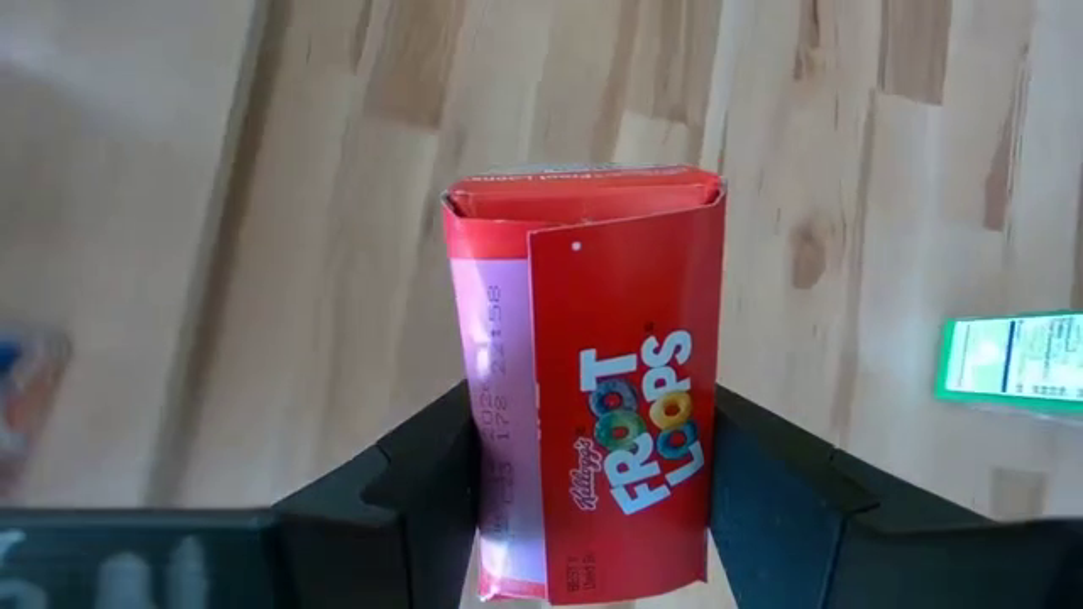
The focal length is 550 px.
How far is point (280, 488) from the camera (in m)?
0.246
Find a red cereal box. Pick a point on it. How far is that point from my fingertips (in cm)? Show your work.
Where the fingertips would meet: at (596, 404), depth: about 11.0 cm
Red cereal box: at (584, 244), depth: about 7.8 cm
Forward = object depth - fingertip depth = 7.8 - 11.0 = -3.2 cm
Right of the fingertips: about -0.5 cm
Down from the fingertips: about -2.8 cm
Straight-line distance = sqrt(forward^2 + right^2 + down^2) = sqrt((-3.2)^2 + (-0.5)^2 + (-2.8)^2) = 4.3 cm
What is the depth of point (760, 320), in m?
0.280
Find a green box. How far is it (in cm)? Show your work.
Position in the image: (1009, 356)
Edge pixels: (1008, 317), (1008, 405)
Span in the image = 405 - 317 = 88 px
Real span: about 3.9 cm
Distance from the camera = focal length * real span / span in the image = 550 * 3.9 / 88 = 24.4 cm
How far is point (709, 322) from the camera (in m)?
0.085
